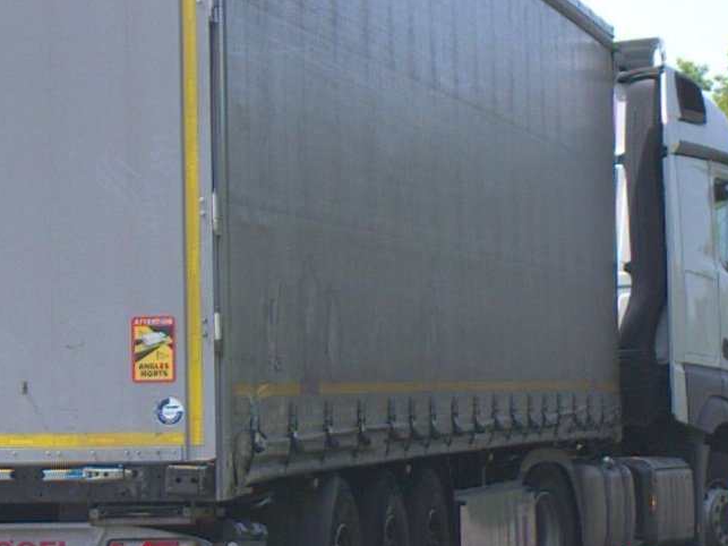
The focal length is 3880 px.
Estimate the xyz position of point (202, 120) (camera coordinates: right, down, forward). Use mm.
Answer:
(-593, -552, 14216)

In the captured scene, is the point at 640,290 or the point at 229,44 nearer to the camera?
the point at 229,44

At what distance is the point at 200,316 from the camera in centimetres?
1444

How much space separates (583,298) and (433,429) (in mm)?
5878

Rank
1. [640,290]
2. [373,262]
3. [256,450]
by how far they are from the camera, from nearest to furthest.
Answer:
[256,450], [373,262], [640,290]

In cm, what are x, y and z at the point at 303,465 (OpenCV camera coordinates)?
(-24, 76, 1543)

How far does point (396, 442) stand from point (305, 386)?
2.49m

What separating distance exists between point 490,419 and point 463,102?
1745 mm

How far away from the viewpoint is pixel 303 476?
49.3ft

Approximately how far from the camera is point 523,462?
23.9 meters

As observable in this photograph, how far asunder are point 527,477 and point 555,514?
1577 millimetres

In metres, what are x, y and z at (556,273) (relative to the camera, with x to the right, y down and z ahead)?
(1.14, 0.01, 23.19)

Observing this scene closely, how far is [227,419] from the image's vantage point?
1443 cm

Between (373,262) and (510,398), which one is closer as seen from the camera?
(373,262)

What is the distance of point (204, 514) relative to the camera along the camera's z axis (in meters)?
14.5

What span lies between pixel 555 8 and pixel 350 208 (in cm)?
730

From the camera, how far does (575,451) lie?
25.3 meters

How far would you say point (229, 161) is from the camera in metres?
14.6

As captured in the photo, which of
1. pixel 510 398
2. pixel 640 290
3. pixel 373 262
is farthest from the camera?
pixel 640 290

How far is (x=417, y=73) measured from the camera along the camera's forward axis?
18404 millimetres

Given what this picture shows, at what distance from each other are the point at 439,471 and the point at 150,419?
544 cm

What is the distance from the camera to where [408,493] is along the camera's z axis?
729 inches

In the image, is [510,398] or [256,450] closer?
[256,450]
